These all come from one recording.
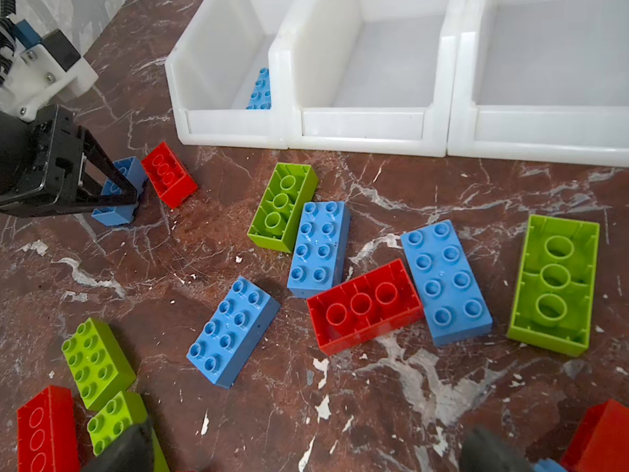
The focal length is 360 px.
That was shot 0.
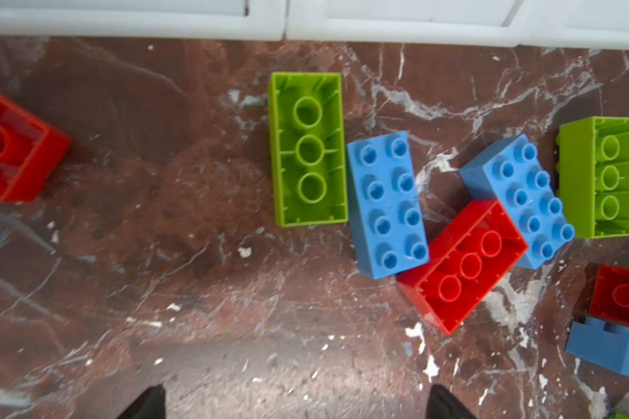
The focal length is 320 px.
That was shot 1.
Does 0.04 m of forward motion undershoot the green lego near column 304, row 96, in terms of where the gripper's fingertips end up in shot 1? yes
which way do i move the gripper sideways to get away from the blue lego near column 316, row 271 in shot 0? left
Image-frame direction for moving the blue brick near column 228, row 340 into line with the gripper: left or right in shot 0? right
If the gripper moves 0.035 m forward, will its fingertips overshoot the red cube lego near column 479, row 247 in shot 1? no
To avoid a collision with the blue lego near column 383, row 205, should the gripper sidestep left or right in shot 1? left
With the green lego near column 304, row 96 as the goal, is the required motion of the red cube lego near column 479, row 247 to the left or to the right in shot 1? left
